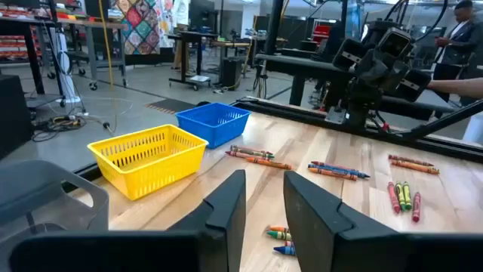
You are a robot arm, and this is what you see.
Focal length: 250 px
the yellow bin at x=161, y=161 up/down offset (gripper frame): 0.094 meters down.
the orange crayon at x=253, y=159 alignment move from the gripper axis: 0.009 meters right; 0.151 meters down.
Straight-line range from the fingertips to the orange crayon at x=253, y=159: 0.379 meters.
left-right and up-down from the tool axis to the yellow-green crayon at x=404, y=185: 0.286 meters right; 0.179 meters down.
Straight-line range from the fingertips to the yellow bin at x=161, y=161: 0.269 meters.
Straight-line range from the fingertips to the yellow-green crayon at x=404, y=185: 0.449 meters.
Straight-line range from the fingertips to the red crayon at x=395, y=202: 0.383 meters.
